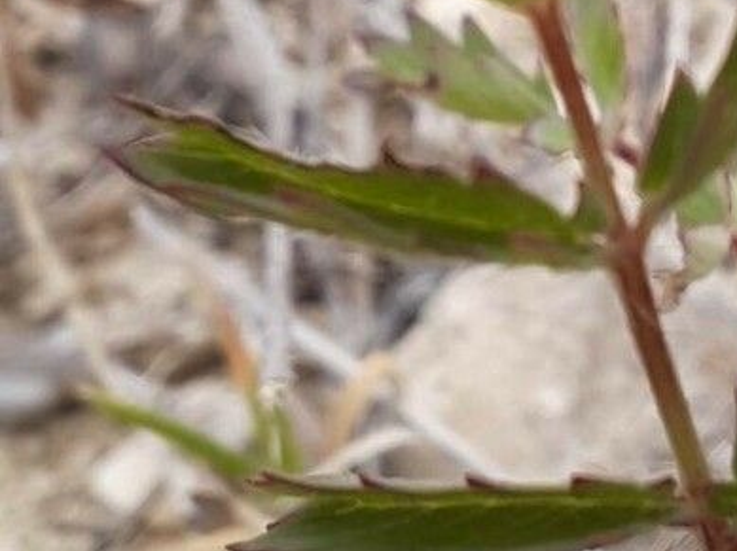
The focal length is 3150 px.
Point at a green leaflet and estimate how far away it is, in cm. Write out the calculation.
Position in the image: (357, 199)
Endpoints: (118, 154), (599, 248)
Size in pixels = sqrt((599 - 118)^2 + (248 - 154)^2) = 490 px
True size ≈ 1.4 cm
Depth = focal length * true size / size in pixels = 3150 * 1.4 / 490 = 9.0 cm
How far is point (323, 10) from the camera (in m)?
0.193
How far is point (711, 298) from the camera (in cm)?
15.3
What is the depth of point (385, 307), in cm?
16.7
